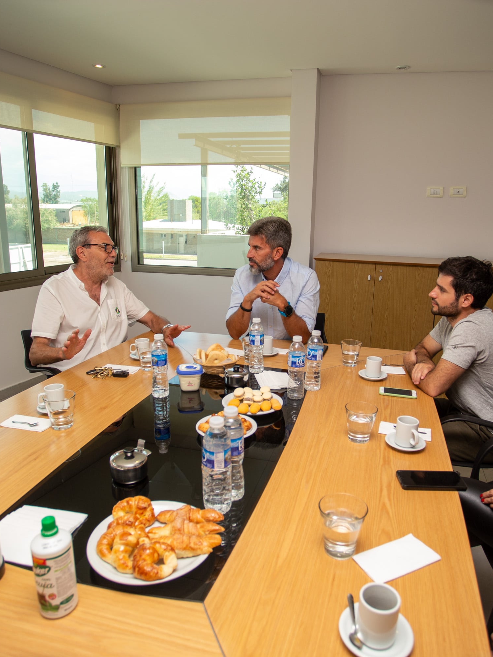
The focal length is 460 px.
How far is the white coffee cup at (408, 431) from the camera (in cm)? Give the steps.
Endpoints: (407, 415), (407, 447)
Real size ≈ 10.8 cm
Size in the image = 447 - 415 = 32 px
Distance from the camera = focal length * real size / size in the image = 460 * 10.8 / 32 = 155.2 cm
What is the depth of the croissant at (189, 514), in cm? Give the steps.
Endpoints: (156, 516), (223, 516)
Real size ≈ 16.5 cm
Size in the image = 223 - 156 = 67 px
Distance from the camera = focal length * real size / size in the image = 460 * 16.5 / 67 = 113.3 cm
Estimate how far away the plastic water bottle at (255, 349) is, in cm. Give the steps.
Endpoints: (256, 317), (256, 374)
Real size ≈ 28.1 cm
Size in the image = 374 - 317 = 57 px
Distance from the camera = focal length * real size / size in the image = 460 * 28.1 / 57 = 226.8 cm
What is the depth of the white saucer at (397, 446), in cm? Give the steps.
Endpoints: (385, 441), (426, 442)
Real size ≈ 14.0 cm
Size in the image = sqrt((426 - 385)^2 + (442 - 441)^2) = 41 px
Distance from the camera = focal length * real size / size in the image = 460 * 14.0 / 41 = 157.1 cm
